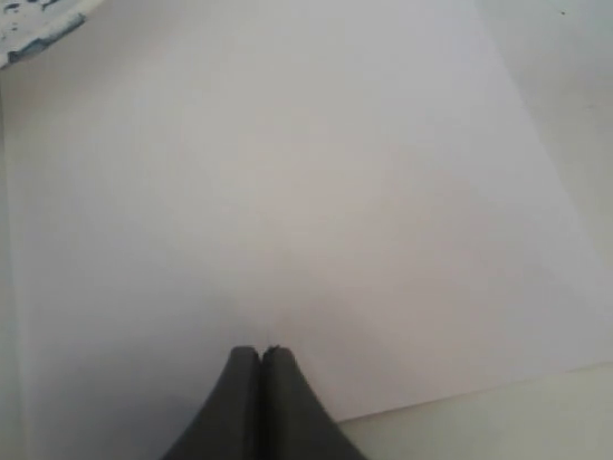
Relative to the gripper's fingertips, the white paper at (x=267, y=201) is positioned 0.002 m right, 0.028 m up and 0.051 m forward.
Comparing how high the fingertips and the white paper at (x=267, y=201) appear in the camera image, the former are lower.
